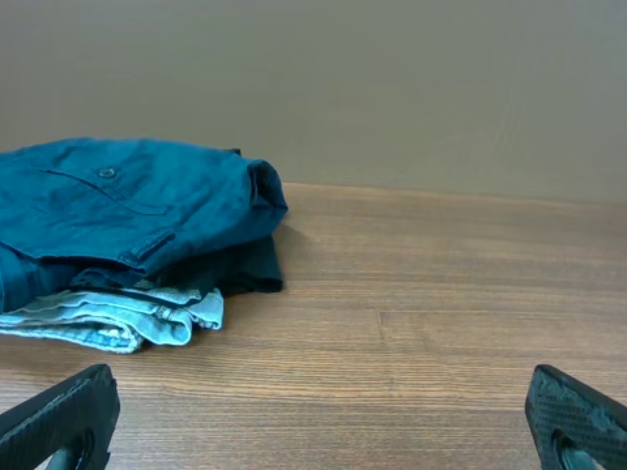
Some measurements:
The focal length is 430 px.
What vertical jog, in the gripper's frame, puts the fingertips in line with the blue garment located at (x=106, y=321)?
11.9 cm down
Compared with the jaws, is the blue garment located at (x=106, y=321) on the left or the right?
Left
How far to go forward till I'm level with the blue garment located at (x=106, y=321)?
~17.7 cm
